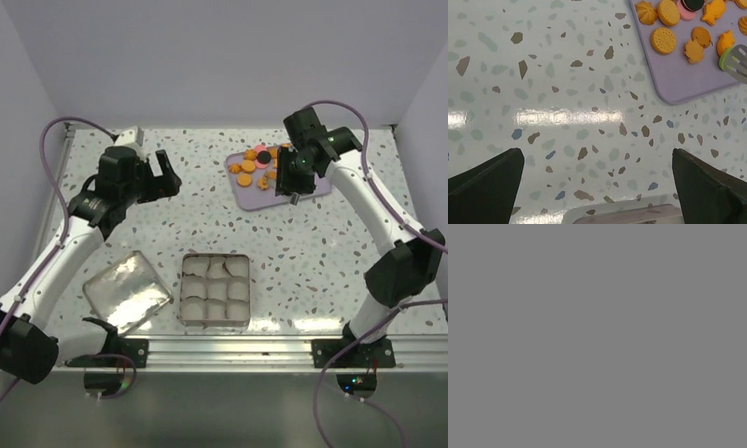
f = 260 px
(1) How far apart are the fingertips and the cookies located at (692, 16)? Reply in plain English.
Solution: The straight-line distance between the gripper tips and the cookies located at (692, 16) is 16.5 in.
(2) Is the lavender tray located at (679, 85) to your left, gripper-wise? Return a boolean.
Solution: False
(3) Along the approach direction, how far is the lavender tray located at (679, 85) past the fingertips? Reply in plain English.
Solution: The forward distance from the fingertips along the gripper's pointing direction to the lavender tray located at (679, 85) is 10.1 in.
